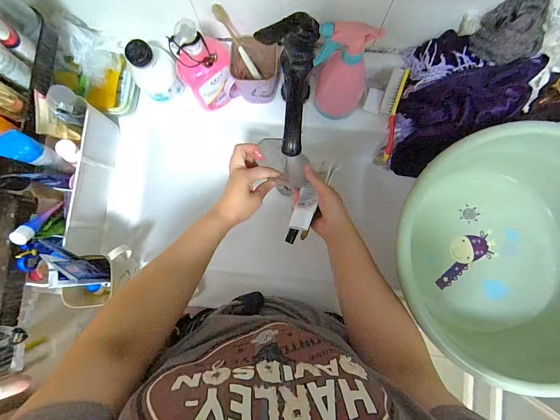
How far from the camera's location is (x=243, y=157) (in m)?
0.483

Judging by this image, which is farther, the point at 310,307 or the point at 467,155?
the point at 467,155

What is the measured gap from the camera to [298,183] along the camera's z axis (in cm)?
56.3

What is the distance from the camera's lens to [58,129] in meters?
0.443

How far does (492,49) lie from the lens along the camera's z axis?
425 mm

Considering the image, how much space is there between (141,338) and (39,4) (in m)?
0.555

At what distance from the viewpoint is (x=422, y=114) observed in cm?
51.5

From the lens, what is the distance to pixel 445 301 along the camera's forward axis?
519mm

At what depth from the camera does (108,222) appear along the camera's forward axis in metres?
0.552

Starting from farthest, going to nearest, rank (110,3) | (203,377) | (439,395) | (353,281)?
(110,3)
(353,281)
(439,395)
(203,377)

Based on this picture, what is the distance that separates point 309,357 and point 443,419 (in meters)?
0.121

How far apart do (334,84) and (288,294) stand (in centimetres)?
35.7

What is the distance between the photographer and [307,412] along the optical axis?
222 mm

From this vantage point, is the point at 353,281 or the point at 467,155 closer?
the point at 353,281

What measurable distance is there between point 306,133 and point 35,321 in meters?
0.672

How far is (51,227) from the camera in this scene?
44.5cm

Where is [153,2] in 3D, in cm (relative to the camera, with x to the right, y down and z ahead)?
(-22.2, -36.4, 51.5)

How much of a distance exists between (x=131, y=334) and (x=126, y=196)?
307mm

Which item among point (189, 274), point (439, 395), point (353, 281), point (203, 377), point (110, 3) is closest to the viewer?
point (203, 377)

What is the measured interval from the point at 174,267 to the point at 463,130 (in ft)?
1.584

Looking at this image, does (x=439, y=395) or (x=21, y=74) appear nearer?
(x=439, y=395)

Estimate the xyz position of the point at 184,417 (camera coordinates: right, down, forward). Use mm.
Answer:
(-65, 142, 200)

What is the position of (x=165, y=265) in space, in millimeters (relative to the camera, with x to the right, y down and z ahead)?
(-146, 71, 373)
